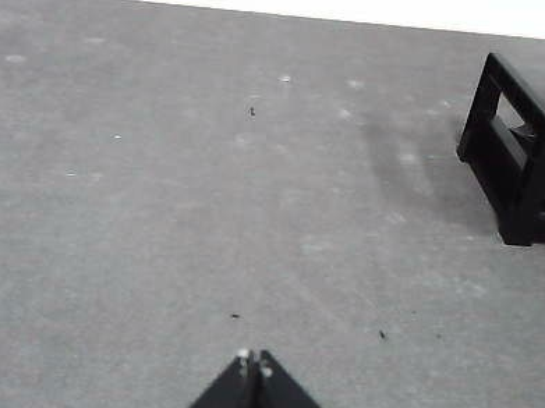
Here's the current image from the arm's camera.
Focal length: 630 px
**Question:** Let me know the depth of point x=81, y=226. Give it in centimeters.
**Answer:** about 35.8 cm

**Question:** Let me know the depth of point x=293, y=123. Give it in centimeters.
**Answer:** about 50.5 cm

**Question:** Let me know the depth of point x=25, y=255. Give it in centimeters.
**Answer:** about 33.1 cm

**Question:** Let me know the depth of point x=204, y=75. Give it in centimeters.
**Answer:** about 56.9 cm

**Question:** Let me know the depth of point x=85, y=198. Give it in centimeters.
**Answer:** about 38.2 cm

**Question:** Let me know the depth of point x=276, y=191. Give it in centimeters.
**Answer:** about 41.4 cm

